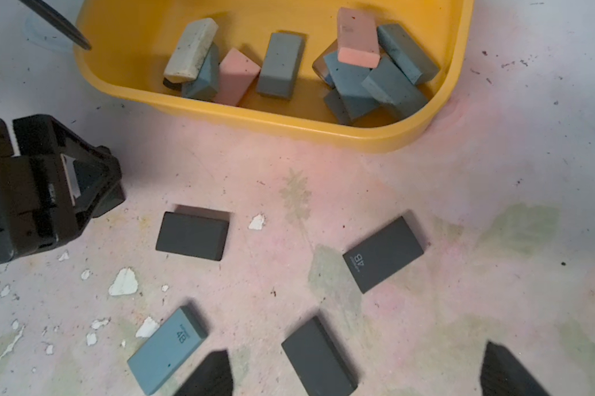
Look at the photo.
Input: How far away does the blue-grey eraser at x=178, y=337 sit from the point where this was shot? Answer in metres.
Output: about 0.242 m
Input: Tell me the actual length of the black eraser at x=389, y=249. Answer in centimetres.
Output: about 4.4 cm
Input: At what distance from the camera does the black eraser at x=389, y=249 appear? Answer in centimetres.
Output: about 23.8 cm
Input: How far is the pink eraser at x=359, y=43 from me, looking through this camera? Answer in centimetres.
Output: about 23.9 cm
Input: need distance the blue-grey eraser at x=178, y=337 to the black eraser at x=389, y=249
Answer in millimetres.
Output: about 142 mm
